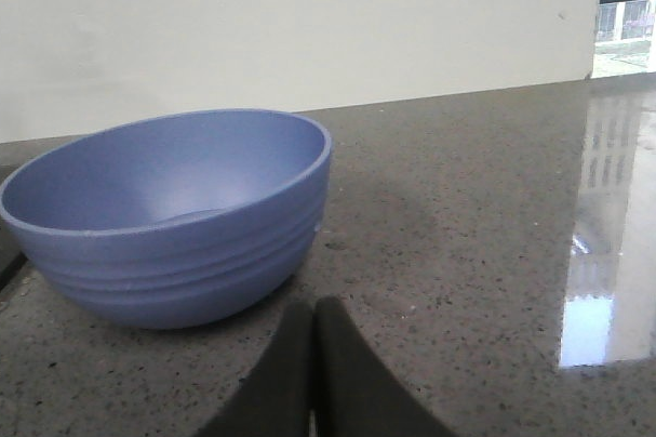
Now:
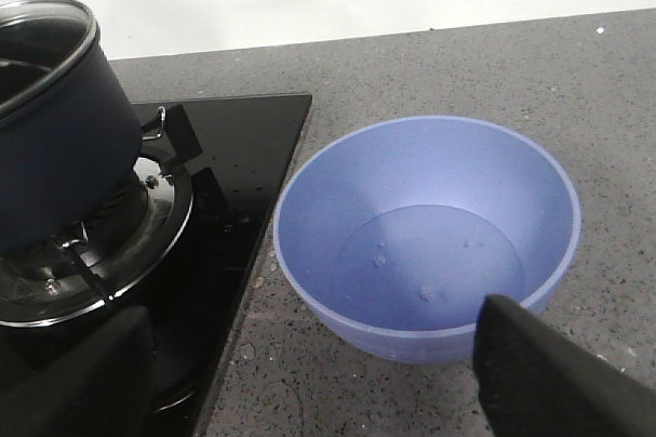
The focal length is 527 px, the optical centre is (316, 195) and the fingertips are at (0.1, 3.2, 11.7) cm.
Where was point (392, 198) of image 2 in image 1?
[167, 205]
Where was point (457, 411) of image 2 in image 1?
[221, 382]
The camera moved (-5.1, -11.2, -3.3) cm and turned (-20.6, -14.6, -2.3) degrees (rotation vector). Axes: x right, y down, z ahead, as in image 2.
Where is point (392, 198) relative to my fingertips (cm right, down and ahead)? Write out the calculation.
Same point in image 1: (167, 205)
Lens distortion: small
Corrected for the turn = (167, 205) rotated by (20.6, 14.6, 2.3) degrees = (305, 7)
Shift in y = 7 - 198 = -191 px
Pixels from centre = 7 - 195 = -188 px
Depth = (focal length × move down - pixels from centre × move ahead) / shift = (527 × (-11.2) - (-188) × (-3.3)) / (-191) = (-5902.4 - 620.4) / (-191) = -6522.8 / (-191) = 34.2 cm
Right of the camera = (x - centre x) × depth / focal length = (392 - 316) × 34.2 / 527 = 4.9 cm
Down from the camera = (y - centre y) × depth / focal length = (198 - 195) × 34.2 / 527 = 0.2 cm
From the fingertips = (right, down, depth) - fingertips = (4.9, 0.2, 34.2) - (0.1, 3.2, 11.7) = (4.8, -3.0, 22.5) cm
If I closed now, would that point be between the fingertips? no
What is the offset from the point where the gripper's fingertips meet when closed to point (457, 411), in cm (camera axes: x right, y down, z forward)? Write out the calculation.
Same point in image 1: (221, 382)
Lens distortion: small
Corrected for the turn = (221, 382) rotated by (20.6, 14.6, 2.3) degrees = (356, 182)
Shift in y = 182 - 411 = -229 px
Pixels from centre = 182 - 195 = -13 px
Depth = (focal length × move down - pixels from centre × move ahead) / shift = (527 × (-11.2) - (-13) × (-3.3)) / (-229) = (-5902.4 - 42.9) / (-229) = -5945.3 / (-229) = 26.0 cm
Right of the camera = (x - centre x) × depth / focal length = (457 - 316) × 26.0 / 527 = 7.0 cm
Down from the camera = (y - centre y) × depth / focal length = (411 - 195) × 26.0 / 527 = 10.7 cm
From the fingertips = (right, down, depth) - fingertips = (7.0, 10.7, 26.0) - (0.1, 3.2, 11.7) = (6.9, 7.5, 14.3) cm
If I closed now, would that point be between the fingertips? no
